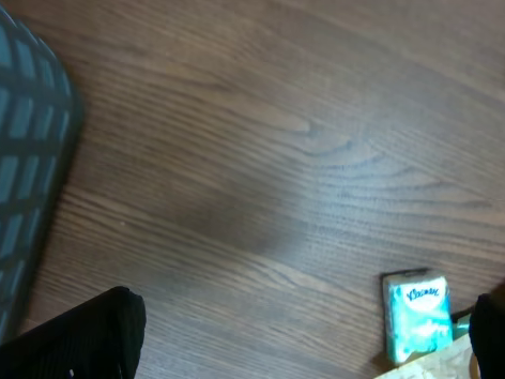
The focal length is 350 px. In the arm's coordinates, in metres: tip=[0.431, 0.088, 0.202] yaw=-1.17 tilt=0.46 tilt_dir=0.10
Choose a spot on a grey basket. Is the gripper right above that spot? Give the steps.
Grey basket: pixel (20, 107)
Where the gripper would land: (267, 222)
Error right in the image ≈ -0.134 m
Error up in the image ≈ 0.073 m
Image right, in the arm's axes = (cos(yaw), sin(yaw)) = (cos(-1.17), sin(-1.17)) = (0.390, -0.921)
Image up, in the arm's axes = (-sin(yaw), cos(yaw)) = (0.921, 0.390)
Move = error right × image right + error up × image up = -0.134 × (0.390, -0.921) + 0.073 × (0.921, 0.390) = (0.015, 0.152) m
New position = tip + move = (0.431, 0.088) + (0.015, 0.152) = (0.446, 0.240) m
Distance to move = √(0.015² + 0.152²) = 0.153 m
Lined up (within 0.02 m)? 0.153 ≥ 0.02, so no
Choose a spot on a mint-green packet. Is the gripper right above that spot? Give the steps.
Mint-green packet: pixel (415, 289)
Where the gripper would land: (267, 222)
Error right in the image ≈ 0.122 m
Error up in the image ≈ -0.054 m
Image right, in the arm's axes = (cos(yaw), sin(yaw)) = (cos(-1.17), sin(-1.17)) = (0.390, -0.921)
Image up, in the arm's axes = (-sin(yaw), cos(yaw)) = (0.921, 0.390)
Move = error right × image right + error up × image up = 0.122 × (0.390, -0.921) + (-0.054) × (0.921, 0.390) = (-0.002, -0.133) m
New position = tip + move = (0.431, 0.088) + (-0.002, -0.133) = (0.429, -0.045) m
Distance to move = √((-0.002)² + (-0.133)²) = 0.133 m
Lined up (within 0.02 m)? 0.133 ≥ 0.02, so no
